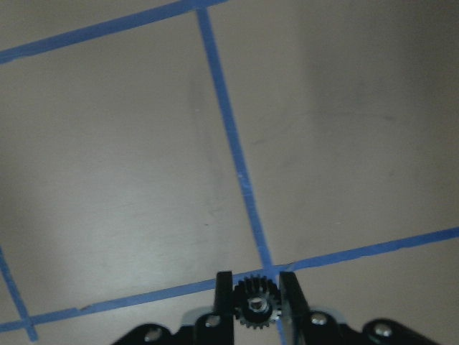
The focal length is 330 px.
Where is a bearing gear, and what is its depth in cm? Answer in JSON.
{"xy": [257, 295], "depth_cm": 14.2}
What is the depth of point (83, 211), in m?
0.304
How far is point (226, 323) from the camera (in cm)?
11.2
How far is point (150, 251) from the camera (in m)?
0.311
